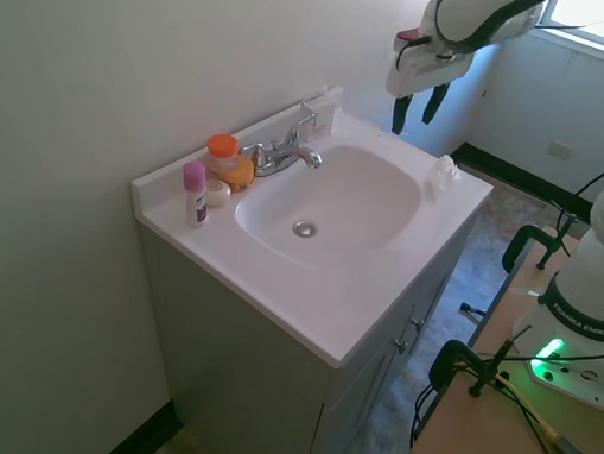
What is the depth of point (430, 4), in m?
0.761
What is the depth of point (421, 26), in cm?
78.5
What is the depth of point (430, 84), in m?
0.847
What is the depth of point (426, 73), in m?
0.816
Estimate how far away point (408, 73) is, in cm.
78.2
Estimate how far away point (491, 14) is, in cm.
60.9
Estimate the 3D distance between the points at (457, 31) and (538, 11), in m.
0.144
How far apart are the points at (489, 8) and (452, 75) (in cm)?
26.8
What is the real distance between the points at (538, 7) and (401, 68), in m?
0.214
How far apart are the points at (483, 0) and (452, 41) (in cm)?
6.5
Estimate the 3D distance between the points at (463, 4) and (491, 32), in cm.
5.4
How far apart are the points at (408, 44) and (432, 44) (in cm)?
4.9
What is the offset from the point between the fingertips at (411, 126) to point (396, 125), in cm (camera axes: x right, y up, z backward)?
-3.5, -0.7, 4.1
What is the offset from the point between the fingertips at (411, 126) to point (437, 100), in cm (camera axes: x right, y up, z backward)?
4.6, 4.6, 2.5
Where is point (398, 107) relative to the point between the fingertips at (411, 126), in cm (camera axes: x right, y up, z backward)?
-3.7, 2.0, 6.9
